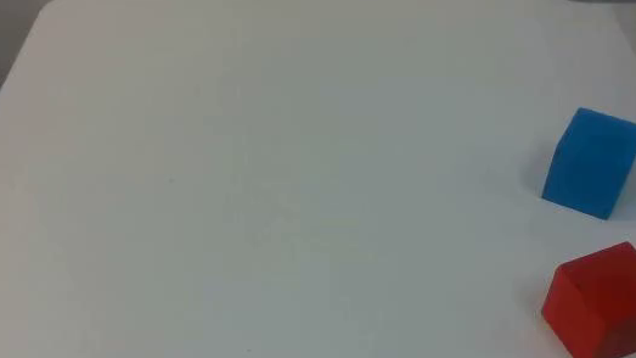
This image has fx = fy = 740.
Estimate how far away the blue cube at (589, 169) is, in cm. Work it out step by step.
Physical size ≈ 6.7 cm
Edges: (574, 207), (610, 117)
Apparent size = √((610 - 574)² + (207 - 117)²) = 97 px
Distance = focal length · physical size / apparent size = 740 · 6.7 / 97 = 51.1 cm
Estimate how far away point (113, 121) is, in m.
0.633
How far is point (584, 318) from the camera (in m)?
0.438
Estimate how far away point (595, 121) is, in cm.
53.0
